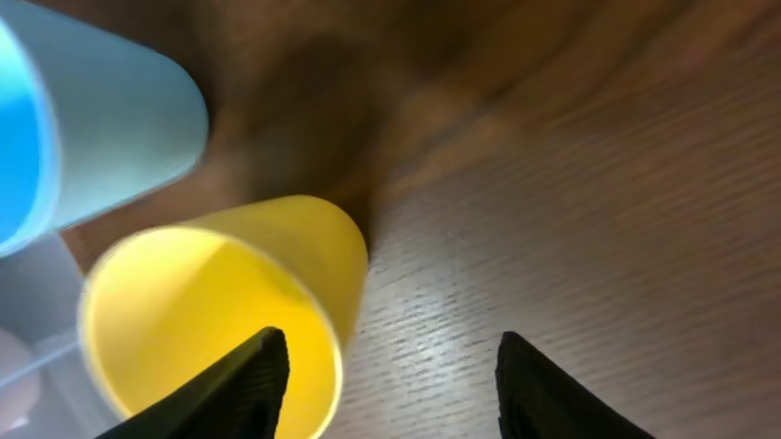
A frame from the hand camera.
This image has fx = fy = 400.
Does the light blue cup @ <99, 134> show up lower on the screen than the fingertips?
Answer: no
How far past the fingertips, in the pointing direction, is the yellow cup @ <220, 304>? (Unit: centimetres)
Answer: 5.1 cm
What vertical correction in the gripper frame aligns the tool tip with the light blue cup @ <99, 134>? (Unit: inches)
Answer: up by 1.8 in
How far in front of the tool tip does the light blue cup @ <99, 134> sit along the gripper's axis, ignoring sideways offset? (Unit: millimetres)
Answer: 37 mm
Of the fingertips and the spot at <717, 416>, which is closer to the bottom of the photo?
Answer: the spot at <717, 416>
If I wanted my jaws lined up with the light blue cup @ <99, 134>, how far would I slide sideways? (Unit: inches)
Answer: left by 3.2 in
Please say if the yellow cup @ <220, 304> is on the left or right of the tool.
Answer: left
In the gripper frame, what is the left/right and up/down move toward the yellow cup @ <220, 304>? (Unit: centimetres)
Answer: left by 6.4 cm; down by 2.2 cm
